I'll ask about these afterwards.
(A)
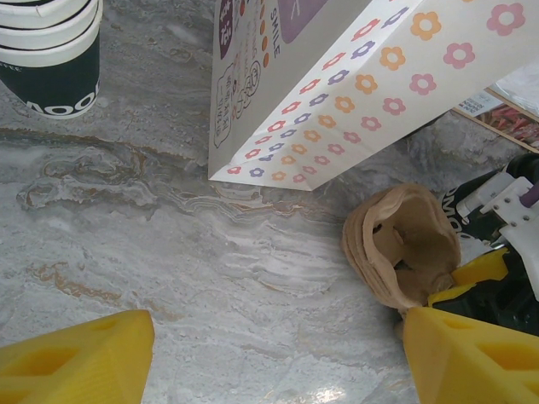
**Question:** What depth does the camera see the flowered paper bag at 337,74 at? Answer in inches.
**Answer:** 7.6

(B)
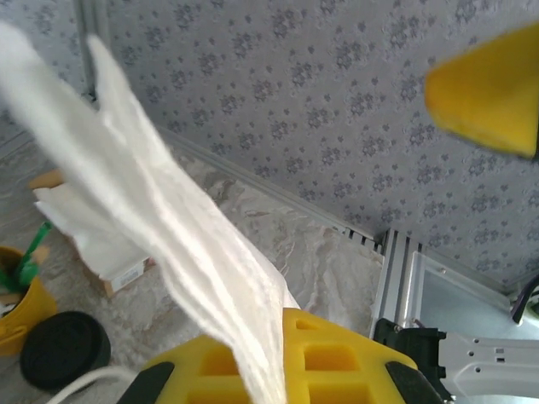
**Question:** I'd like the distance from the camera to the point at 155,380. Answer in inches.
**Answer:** 2.3

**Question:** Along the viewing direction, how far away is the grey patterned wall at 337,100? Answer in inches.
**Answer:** 23.1

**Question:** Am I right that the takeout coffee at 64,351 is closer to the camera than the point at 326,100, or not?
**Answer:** yes

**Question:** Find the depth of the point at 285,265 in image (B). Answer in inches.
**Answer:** 23.9

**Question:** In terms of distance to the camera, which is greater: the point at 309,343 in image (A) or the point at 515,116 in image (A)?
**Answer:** point at 515,116 in image (A)

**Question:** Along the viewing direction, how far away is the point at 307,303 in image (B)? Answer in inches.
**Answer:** 22.6

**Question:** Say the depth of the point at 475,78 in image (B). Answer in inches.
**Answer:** 5.5

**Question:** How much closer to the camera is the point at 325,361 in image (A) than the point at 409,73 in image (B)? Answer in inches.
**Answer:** 7.5

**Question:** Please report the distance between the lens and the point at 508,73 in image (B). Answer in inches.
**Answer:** 5.6

